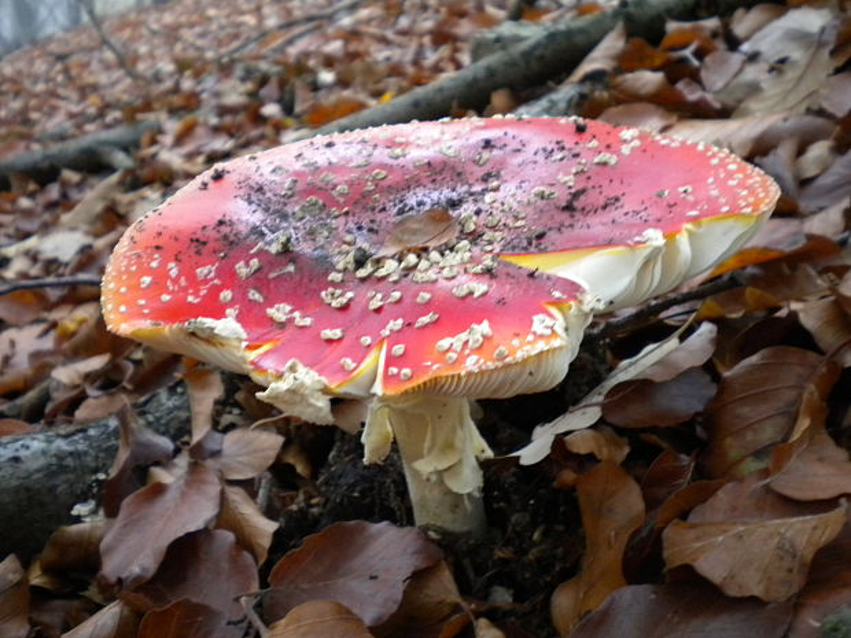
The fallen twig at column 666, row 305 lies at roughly 42 centimeters from the camera.
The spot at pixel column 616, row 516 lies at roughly 33 centimeters from the camera.
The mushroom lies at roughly 32 centimeters from the camera.
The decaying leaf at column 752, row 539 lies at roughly 30 centimeters from the camera.
